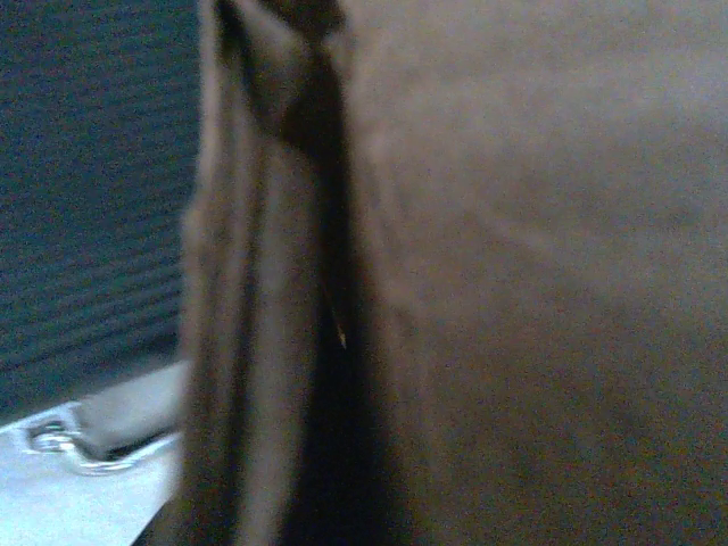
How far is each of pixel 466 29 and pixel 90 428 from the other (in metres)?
0.258

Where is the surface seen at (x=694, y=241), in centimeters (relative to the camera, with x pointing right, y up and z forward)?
(13.9, 1.4, 18.2)

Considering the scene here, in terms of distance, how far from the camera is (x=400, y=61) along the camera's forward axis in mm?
230

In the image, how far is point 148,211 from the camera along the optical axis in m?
0.133

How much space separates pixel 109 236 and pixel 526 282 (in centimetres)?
15.3

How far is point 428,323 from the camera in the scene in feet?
0.578

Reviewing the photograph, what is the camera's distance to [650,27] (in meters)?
0.221

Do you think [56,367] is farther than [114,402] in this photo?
No

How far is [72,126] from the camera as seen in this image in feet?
0.437

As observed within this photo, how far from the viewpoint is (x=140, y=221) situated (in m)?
0.132

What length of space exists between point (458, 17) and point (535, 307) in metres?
0.160

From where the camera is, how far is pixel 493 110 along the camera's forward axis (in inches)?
8.54

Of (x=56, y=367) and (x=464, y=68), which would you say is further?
(x=464, y=68)

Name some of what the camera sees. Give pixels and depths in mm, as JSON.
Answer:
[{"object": "metal latch", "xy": [68, 444], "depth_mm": 155}]

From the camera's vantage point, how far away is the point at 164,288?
0.132m

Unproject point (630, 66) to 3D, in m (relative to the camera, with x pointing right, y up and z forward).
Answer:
(0.132, 0.101, 0.214)

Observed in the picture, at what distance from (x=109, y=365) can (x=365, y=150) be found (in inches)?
5.63
